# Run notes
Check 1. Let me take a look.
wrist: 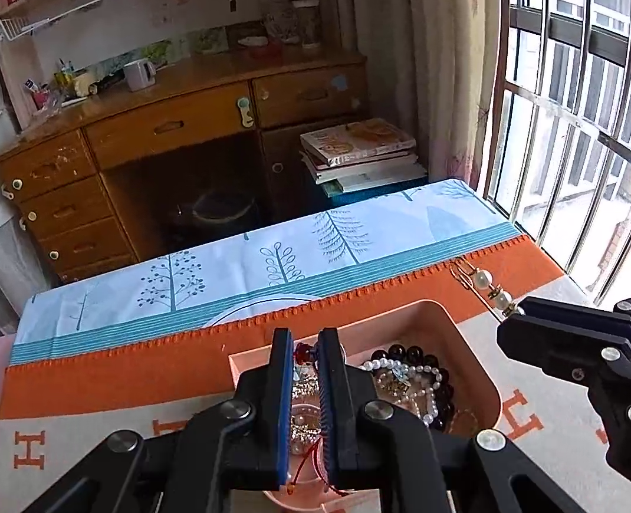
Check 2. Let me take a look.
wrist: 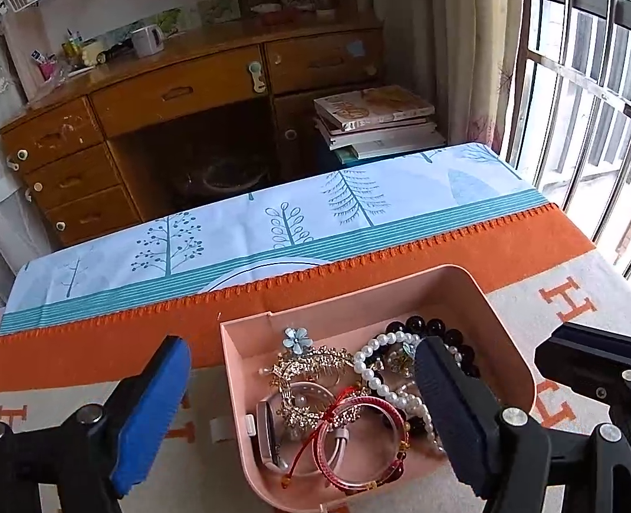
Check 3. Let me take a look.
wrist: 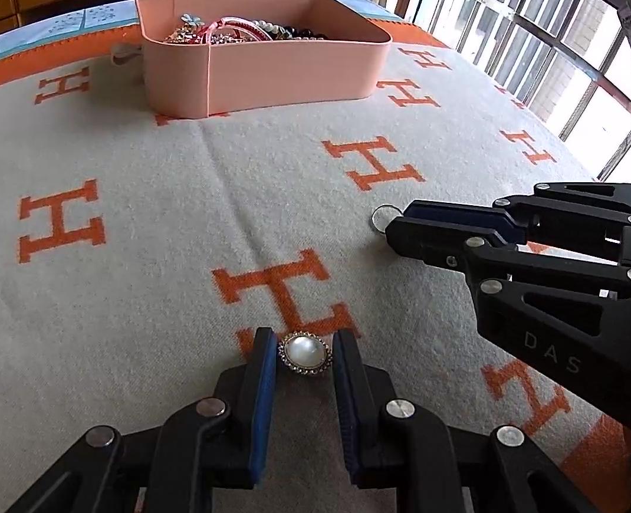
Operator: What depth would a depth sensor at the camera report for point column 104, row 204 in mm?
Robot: Maybe 151 millimetres.
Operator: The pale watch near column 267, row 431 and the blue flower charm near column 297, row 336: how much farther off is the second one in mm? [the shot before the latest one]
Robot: by 48 millimetres
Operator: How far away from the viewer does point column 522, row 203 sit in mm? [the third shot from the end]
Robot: Approximately 861 millimetres.
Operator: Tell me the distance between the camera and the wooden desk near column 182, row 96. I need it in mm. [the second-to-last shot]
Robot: Maybe 864 millimetres.
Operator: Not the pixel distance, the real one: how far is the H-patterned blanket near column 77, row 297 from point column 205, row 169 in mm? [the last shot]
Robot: Best guess: 90 millimetres.
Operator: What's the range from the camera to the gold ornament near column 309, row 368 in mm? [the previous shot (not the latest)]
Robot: Around 242 millimetres.
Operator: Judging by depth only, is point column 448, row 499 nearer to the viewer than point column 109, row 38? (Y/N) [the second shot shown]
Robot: Y
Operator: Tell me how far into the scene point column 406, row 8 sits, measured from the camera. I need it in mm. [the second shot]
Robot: Approximately 755 millimetres.
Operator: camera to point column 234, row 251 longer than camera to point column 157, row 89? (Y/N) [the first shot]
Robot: N
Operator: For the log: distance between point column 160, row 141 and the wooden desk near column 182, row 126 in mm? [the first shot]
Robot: I get 77 millimetres.
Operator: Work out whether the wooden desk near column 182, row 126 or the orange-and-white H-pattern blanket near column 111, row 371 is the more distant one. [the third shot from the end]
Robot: The wooden desk is further.
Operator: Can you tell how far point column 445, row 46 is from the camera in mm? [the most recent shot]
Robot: It's roughly 387 millimetres from the lens.
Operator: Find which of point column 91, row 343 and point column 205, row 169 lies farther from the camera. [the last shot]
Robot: I'd go with point column 205, row 169.
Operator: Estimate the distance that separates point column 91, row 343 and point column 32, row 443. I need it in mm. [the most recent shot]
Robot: ~47 millimetres
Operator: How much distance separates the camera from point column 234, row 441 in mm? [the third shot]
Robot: Roughly 72 millimetres from the viewpoint.
